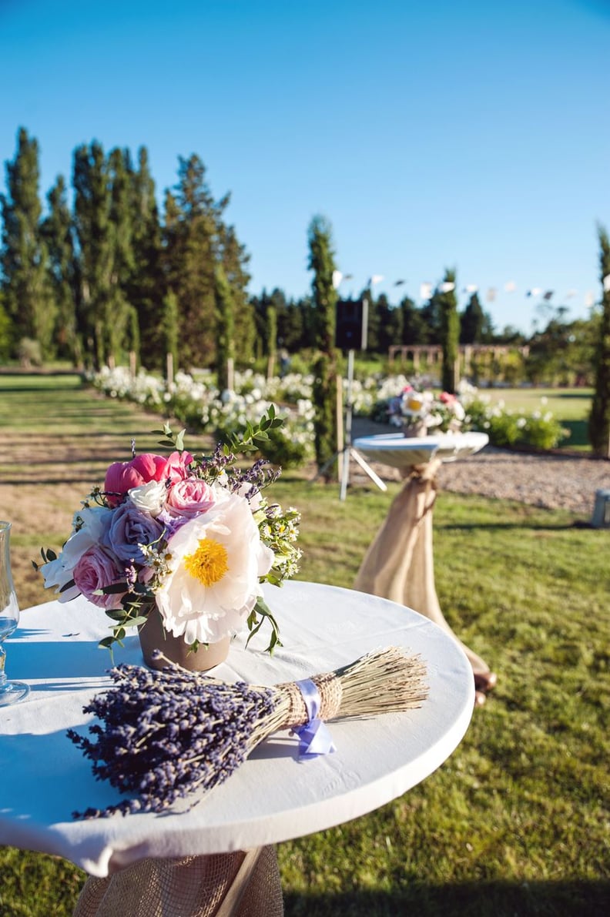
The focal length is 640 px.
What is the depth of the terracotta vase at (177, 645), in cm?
131.4
